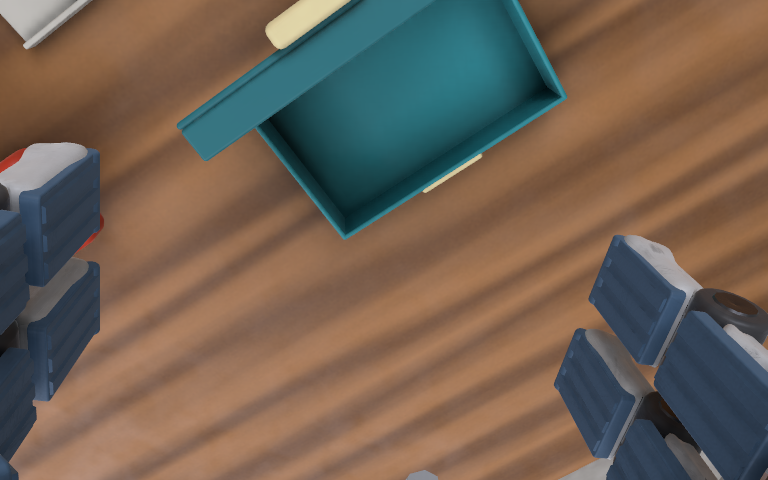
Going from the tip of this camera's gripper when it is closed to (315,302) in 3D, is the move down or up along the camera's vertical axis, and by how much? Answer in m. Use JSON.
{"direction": "down", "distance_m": 0.032}

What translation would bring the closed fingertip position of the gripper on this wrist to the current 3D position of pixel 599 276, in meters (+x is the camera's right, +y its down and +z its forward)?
(0.061, -0.001, 0.002)

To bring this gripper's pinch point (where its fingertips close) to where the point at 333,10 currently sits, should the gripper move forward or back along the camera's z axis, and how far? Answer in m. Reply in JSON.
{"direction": "forward", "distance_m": 0.062}

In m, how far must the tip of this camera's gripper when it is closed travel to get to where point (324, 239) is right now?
0.240

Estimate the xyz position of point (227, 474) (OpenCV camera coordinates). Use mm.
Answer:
(-123, 184, 471)

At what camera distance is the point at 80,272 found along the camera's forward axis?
5.32 inches

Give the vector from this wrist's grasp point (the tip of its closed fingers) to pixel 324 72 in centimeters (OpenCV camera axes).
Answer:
(-1.5, -7.3, 7.5)

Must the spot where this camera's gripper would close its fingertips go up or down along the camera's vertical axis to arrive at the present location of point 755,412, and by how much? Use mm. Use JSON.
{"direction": "down", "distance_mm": 18}

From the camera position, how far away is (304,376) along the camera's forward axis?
1.426 feet

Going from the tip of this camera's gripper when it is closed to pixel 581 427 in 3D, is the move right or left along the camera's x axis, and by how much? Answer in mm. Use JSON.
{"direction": "right", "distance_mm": 56}

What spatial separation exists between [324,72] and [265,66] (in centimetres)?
2.2

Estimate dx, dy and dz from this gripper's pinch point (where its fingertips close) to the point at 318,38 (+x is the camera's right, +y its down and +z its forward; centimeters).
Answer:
(-1.7, -8.4, 7.0)

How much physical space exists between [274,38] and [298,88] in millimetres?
20

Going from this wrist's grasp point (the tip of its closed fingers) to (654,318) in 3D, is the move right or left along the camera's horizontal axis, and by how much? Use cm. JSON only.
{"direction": "right", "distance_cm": 6.5}

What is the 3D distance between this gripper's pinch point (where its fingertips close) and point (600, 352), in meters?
0.064

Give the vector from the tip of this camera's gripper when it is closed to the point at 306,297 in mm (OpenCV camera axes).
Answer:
(-45, 29, 256)

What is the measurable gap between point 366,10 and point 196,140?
3.19 inches

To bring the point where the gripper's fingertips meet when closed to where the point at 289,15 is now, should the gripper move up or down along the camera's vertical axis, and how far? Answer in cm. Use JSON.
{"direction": "up", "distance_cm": 8.9}

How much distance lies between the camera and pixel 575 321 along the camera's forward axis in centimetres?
43.2

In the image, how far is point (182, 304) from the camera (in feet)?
1.312
